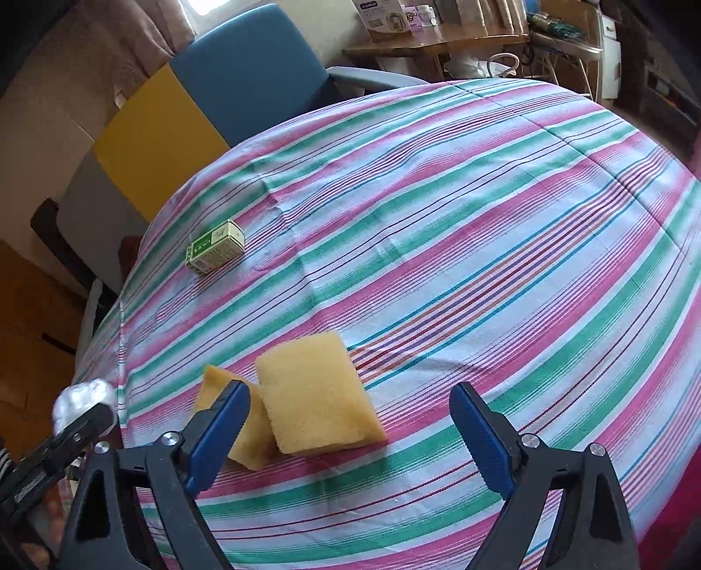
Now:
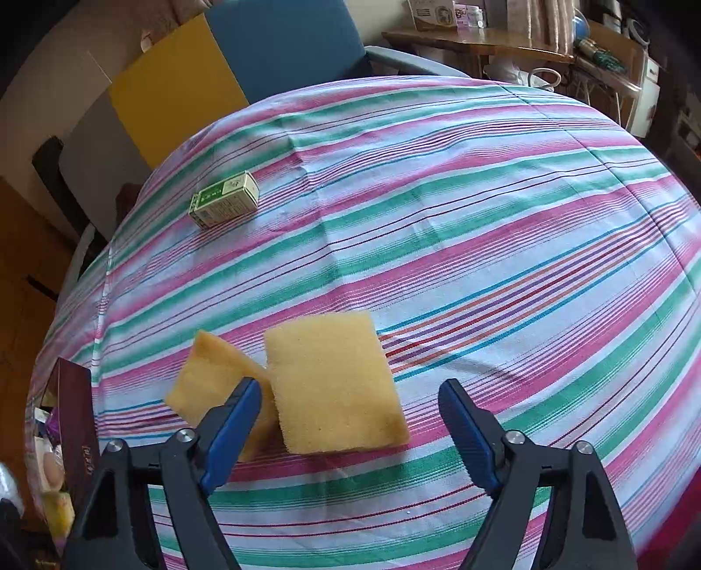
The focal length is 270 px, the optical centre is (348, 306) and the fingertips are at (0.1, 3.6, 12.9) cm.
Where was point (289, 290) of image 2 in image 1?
[278, 321]
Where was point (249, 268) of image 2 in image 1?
[243, 306]
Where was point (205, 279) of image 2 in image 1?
[208, 321]
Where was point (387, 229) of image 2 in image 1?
[354, 254]
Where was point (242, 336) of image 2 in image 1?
[245, 365]
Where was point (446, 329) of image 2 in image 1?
[411, 334]
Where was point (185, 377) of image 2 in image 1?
[198, 407]
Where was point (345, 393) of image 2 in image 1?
[321, 400]
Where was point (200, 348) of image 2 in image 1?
[209, 380]
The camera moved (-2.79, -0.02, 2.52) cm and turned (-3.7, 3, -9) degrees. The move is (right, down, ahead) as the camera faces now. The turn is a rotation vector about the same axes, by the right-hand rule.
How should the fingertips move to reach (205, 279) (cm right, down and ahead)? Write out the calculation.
In image 1: (208, 321)
Lens distortion: too large to triangulate
Depth by eye ≈ 22.3 cm
Right of the camera ≈ -13.2 cm
Down from the camera ≈ -2.4 cm
Offset = (right, down, depth) - fingertips = (-13.2, -2.4, 22.3) - (0.1, 3.6, 12.9) = (-13.3, -6.0, 9.4) cm
If I closed now, would that point be between the fingertips? no
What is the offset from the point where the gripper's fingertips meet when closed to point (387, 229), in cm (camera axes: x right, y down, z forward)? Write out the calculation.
In image 1: (354, 254)
Lens distortion: small
Corrected for the turn = (354, 254) rotated by (3.7, -3, 9) degrees = (349, 236)
Disparity in x = 349 - 387 = -38 px
Pixels from centre = 349 - 348 = 1 px
Depth = (focal length × move right - pixels from centre × move ahead) / disparity = (270 × (-2.79) - 1 × 2.52) / (-38) = (-753.3 - 2.52) / (-38) = -755.82 / (-38) = 19.9 cm
Right of the camera ≈ 3.0 cm
Down from the camera ≈ -5.8 cm
Offset = (right, down, depth) - fingertips = (3.0, -5.8, 19.9) - (0.1, 3.6, 12.9) = (2.9, -9.4, 7.0) cm
If I closed now, would that point be between the fingertips? no
